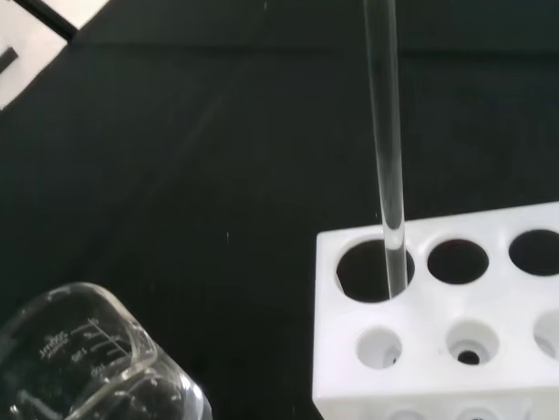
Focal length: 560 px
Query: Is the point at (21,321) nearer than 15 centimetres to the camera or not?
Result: no
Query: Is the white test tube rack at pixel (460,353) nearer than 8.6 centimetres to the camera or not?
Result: no
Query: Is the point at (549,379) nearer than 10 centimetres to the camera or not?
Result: no
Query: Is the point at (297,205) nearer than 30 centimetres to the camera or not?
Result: no
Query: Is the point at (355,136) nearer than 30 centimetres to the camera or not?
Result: no
